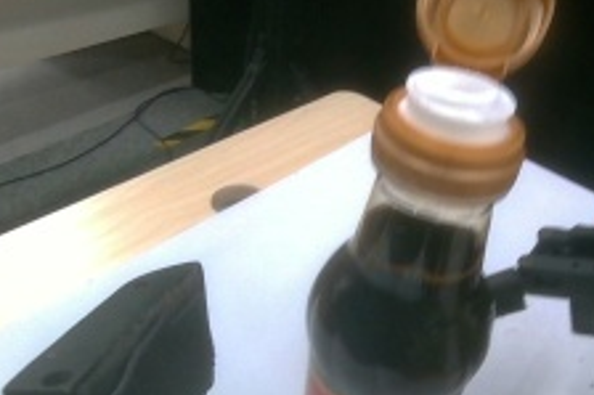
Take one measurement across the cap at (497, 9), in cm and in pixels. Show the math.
Actual span ≈ 3.9 cm
Edge pixels: (417, 9), (552, 9)
Span in the image = 552 - 417 = 135 px
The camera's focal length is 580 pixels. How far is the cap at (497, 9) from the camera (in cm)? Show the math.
Depth = focal length * actual span / span in the image = 580 * 3.9 / 135 = 16.8 cm
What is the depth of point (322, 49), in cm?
138.1
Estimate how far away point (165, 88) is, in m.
1.902
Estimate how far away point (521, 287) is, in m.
0.285
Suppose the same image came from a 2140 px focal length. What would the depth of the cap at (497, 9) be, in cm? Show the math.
Depth = focal length * actual span / span in the image = 2140 * 3.9 / 135 = 61.8 cm
